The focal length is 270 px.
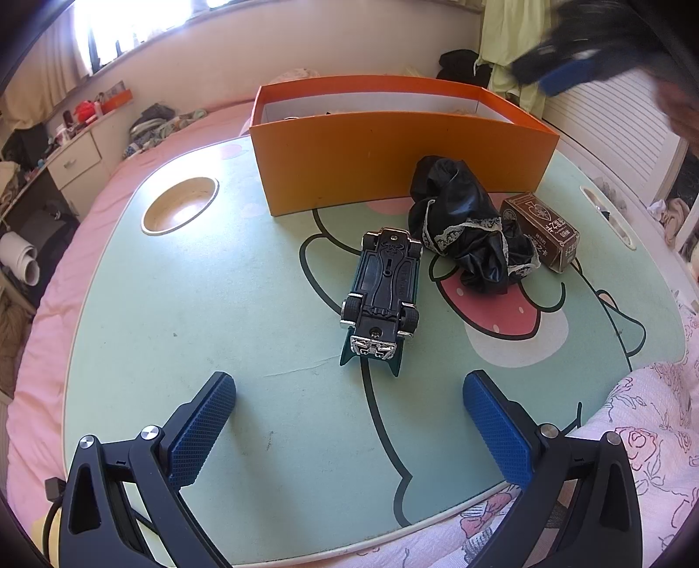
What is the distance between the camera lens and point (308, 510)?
8.1 cm

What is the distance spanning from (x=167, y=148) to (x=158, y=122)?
31.2cm

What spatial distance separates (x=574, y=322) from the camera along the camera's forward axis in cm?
12.5

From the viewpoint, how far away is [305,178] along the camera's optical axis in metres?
0.150

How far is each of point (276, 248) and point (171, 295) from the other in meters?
0.072

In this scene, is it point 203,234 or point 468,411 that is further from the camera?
point 203,234

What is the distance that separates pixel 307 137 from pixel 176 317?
12.3cm

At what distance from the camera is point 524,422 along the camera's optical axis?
0.213 feet

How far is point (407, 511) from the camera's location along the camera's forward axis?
80 millimetres

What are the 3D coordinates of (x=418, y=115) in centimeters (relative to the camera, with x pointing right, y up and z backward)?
(3.9, 10.4, -12.5)

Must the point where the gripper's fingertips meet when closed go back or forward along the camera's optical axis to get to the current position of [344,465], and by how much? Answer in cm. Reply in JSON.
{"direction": "back", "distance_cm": 3.8}

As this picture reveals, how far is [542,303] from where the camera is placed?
0.133 meters

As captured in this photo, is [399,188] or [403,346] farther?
[399,188]

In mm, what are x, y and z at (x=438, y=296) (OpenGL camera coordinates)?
(47, 1, -136)

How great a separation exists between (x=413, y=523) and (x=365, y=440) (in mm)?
43

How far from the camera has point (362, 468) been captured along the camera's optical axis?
0.092 metres

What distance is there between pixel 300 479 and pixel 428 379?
7.0 centimetres

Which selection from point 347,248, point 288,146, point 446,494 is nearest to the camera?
point 446,494

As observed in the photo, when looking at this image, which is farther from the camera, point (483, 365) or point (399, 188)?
point (399, 188)

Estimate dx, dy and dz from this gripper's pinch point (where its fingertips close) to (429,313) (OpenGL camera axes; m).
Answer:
(0.040, 0.027, 0.000)

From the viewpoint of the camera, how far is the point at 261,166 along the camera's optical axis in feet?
0.445

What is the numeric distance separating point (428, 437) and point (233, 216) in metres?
0.180

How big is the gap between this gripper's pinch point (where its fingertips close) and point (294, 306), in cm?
4.1

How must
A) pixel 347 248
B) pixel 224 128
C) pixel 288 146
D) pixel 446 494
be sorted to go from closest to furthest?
1. pixel 446 494
2. pixel 288 146
3. pixel 347 248
4. pixel 224 128

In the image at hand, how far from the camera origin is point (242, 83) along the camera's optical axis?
35.75 inches

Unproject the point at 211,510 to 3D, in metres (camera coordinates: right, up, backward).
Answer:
(-0.059, -0.092, -0.077)

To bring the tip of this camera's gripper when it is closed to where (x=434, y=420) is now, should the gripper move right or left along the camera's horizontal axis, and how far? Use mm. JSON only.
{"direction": "right", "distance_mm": 36}
